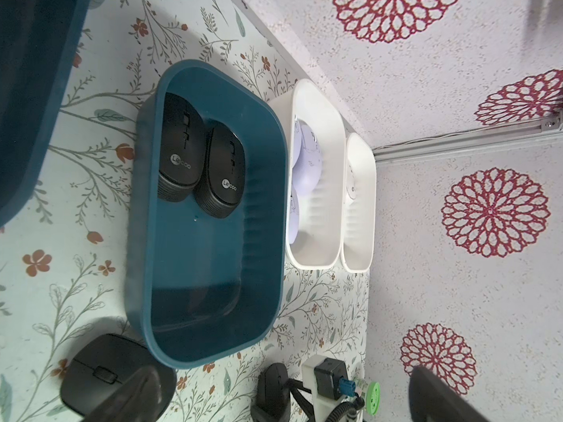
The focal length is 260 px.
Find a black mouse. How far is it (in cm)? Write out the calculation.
Position in the image: (183, 129)
Endpoints: (178, 201), (187, 100)
Size in the image = √((187 − 178)² + (201 − 100)²) = 101 px
Physical size ≈ 9.5 cm
Depth = focal length × physical size ÷ size in the image = 260 × 9.5 ÷ 101 = 24.5 cm
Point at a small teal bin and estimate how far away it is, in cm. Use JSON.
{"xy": [204, 265], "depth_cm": 30.1}
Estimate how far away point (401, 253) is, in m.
0.778
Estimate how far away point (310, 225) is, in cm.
46.9
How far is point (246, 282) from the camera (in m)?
0.341
